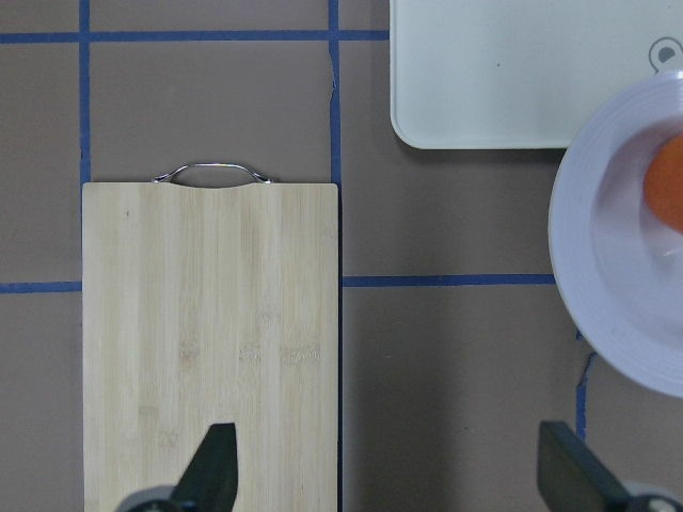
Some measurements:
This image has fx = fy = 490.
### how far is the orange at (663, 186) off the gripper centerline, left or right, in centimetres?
Right: 23.2 centimetres.

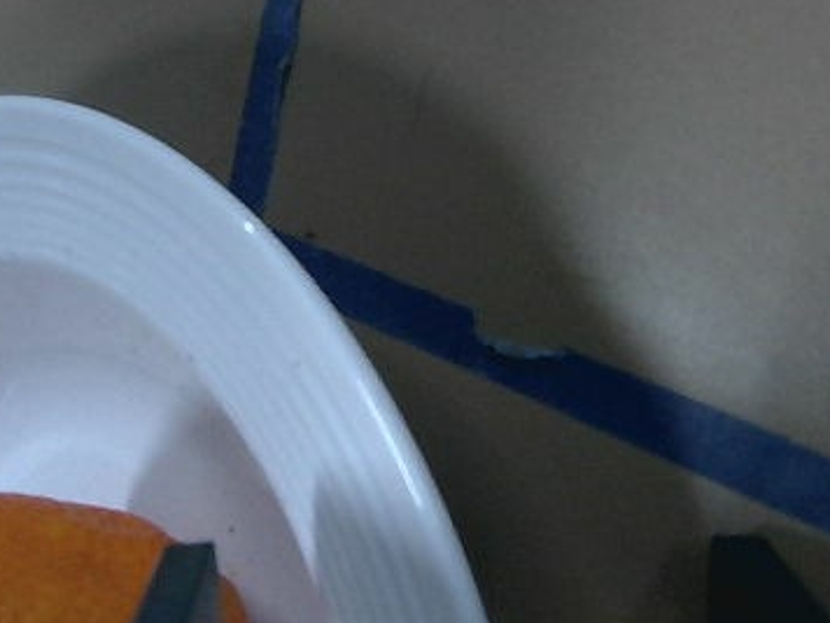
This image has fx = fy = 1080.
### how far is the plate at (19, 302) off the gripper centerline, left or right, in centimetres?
Left: 8.2 centimetres.

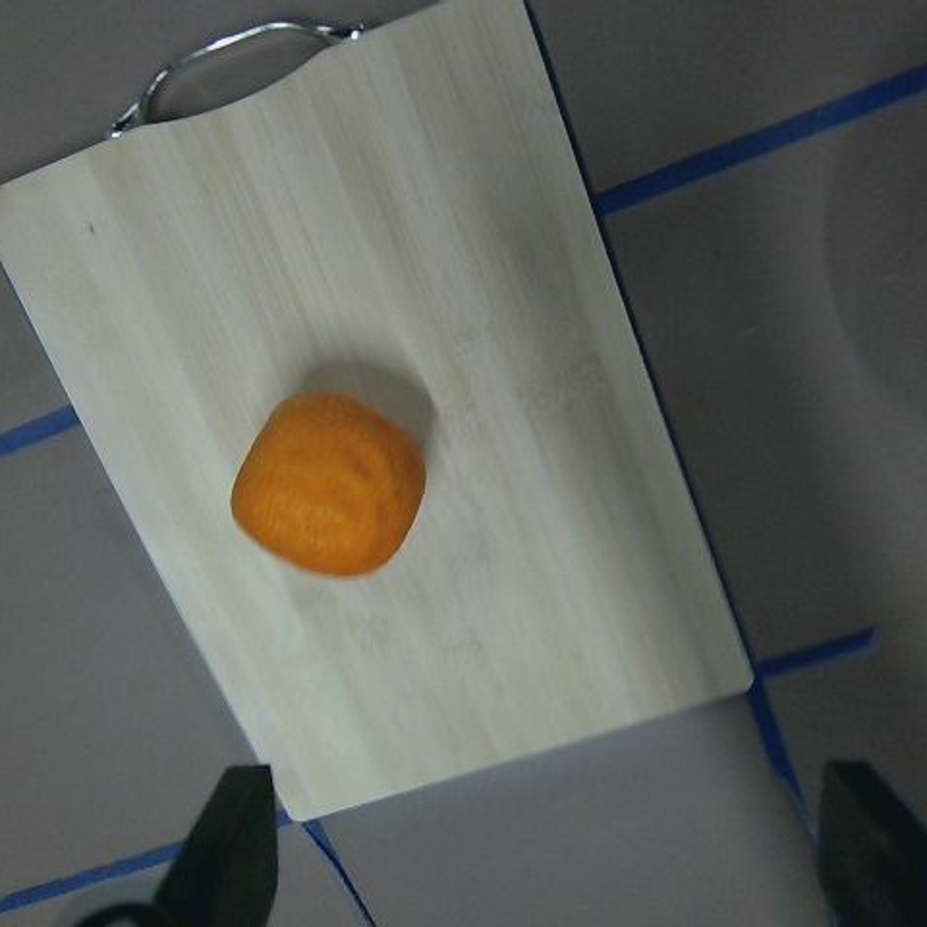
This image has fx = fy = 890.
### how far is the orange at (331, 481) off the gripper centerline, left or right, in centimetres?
Left: 6.2 centimetres.

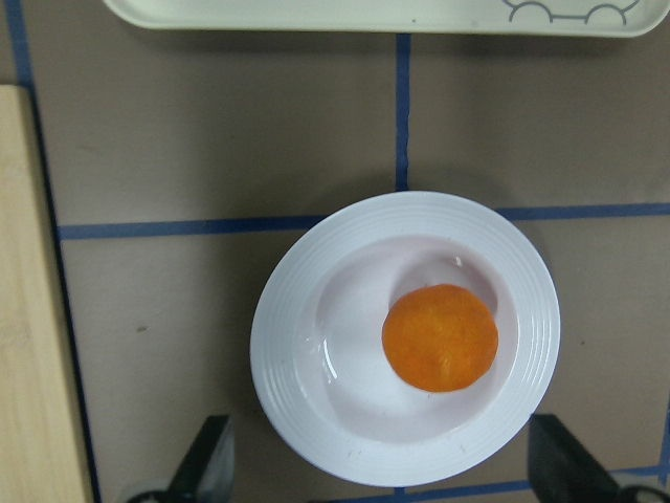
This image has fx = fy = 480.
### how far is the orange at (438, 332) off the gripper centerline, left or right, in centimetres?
Right: 5.0 centimetres.

